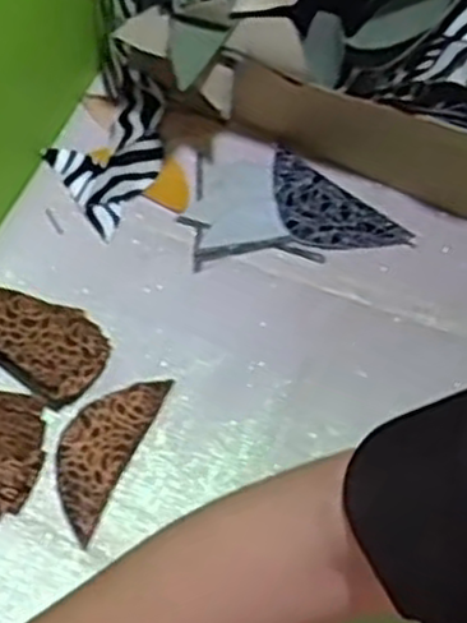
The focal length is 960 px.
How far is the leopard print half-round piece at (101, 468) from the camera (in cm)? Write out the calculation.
Endpoints: (171, 379), (80, 546)
Actual span ≈ 13.4 cm
Apparent span = sqrt((171 - 80)^2 + (546 - 379)^2) = 190 px
Depth = focal length * actual span / apparent span = 960 * 13.4 / 190 = 67.7 cm
